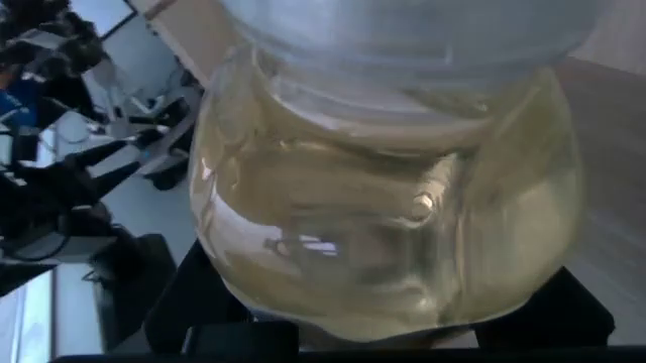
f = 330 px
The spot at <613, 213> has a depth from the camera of 379 millimeters.
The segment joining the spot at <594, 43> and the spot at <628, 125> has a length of 147 millimeters.
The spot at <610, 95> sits 481 millimeters from the camera.
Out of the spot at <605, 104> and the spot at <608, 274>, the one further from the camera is the spot at <605, 104>.
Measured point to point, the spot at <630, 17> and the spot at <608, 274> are 348 millimeters apart.
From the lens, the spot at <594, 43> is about 500 millimeters away.
